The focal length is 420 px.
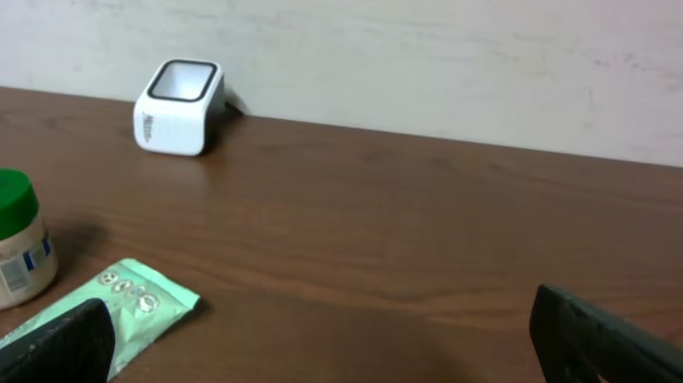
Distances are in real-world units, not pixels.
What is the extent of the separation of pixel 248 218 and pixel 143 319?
0.143 m

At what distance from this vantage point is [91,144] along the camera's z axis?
0.486 meters

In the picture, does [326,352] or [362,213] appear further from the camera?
[362,213]

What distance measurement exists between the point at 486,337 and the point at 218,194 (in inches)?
10.98

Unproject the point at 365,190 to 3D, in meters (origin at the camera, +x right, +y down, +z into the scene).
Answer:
(0.025, -0.001, 0.458)

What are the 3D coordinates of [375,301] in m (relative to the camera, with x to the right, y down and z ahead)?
(0.025, 0.085, 0.323)

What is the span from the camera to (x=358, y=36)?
531 millimetres

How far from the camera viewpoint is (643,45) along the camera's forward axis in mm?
505

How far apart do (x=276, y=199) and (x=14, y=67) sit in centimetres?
51.8

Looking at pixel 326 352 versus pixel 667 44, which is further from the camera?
pixel 667 44

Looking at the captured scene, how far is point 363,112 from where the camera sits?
0.582 metres

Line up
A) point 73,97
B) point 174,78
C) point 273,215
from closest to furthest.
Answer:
point 273,215 < point 174,78 < point 73,97

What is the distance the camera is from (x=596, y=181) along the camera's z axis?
52.6cm

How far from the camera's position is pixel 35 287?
0.287 metres

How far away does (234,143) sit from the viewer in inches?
20.68

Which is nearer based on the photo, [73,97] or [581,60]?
[581,60]

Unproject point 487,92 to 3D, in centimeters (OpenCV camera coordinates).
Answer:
(19.0, -13.0, 55.1)

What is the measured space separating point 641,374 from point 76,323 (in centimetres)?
10.0

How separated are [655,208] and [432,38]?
319 millimetres

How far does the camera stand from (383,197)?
0.452 m

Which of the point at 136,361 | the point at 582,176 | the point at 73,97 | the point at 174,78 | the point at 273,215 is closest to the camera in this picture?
the point at 136,361

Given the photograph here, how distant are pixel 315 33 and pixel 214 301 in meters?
0.373

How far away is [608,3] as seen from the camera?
0.486m
